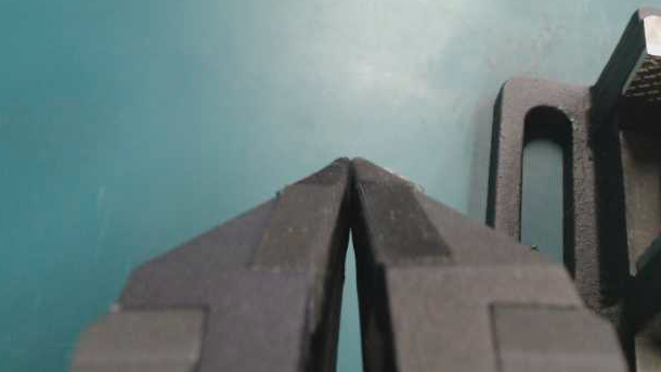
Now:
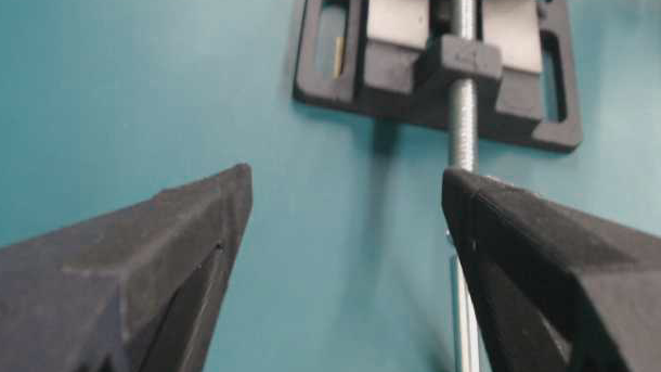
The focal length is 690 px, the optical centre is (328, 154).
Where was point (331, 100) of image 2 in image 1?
out of view
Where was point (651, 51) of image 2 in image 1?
out of view
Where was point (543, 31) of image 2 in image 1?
out of view
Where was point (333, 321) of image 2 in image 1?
out of view
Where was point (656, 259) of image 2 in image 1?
on the gripper
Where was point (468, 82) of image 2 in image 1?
out of view
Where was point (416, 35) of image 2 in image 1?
out of view
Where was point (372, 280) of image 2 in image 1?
out of view
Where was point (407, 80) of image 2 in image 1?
out of view
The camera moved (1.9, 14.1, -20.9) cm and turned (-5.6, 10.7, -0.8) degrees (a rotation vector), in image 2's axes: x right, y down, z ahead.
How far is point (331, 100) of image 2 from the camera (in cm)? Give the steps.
In image 1: out of view, so can't triangulate
Depth by eye ~ 36.7 cm
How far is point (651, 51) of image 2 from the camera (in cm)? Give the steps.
In image 1: out of view, so can't triangulate
Depth by eye ~ 45.4 cm
